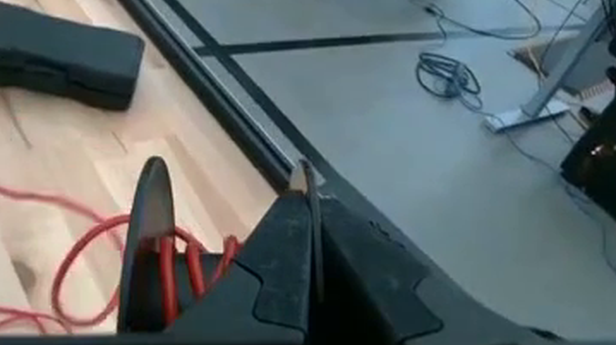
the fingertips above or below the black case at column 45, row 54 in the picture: below
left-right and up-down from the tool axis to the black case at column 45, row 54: left by 20.2 centimeters, then down by 6.0 centimeters
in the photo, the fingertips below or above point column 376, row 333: above
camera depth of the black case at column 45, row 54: 49.3 centimeters
